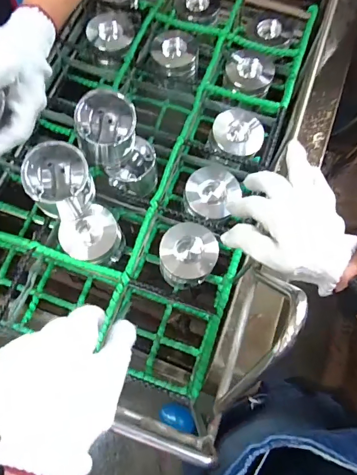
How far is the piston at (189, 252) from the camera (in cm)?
59.0
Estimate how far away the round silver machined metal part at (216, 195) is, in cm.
60.8
